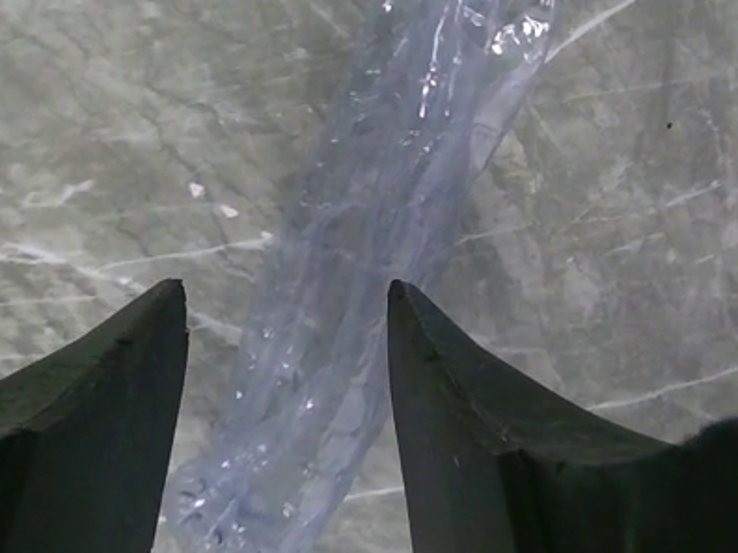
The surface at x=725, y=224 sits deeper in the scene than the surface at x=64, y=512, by 15.2 cm.
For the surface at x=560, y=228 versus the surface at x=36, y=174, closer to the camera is the surface at x=36, y=174.
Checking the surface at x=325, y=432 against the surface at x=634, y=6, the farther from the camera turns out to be the surface at x=325, y=432.
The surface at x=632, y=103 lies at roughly 20.4 cm from the camera.
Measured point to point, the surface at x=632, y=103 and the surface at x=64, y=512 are 17.9 cm apart.
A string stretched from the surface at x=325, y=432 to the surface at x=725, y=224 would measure 14.0 cm.
